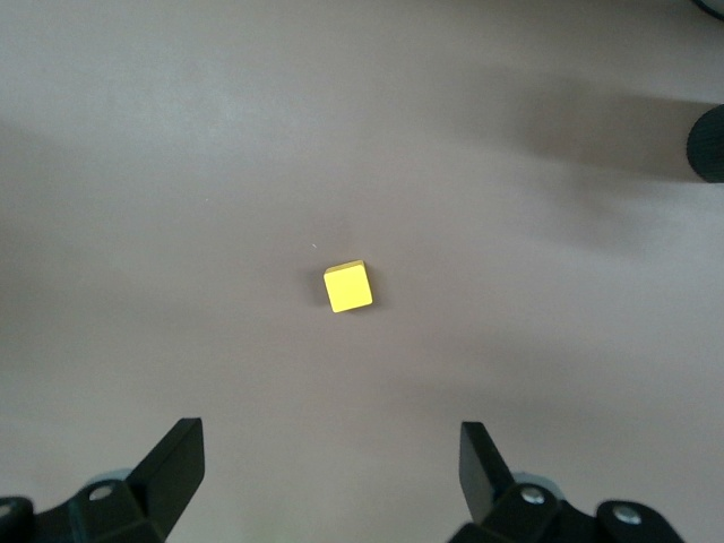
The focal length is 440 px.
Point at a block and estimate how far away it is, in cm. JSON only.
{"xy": [347, 287], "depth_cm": 52.8}
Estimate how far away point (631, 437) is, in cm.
60.2
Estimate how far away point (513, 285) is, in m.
0.572
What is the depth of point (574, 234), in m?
0.561
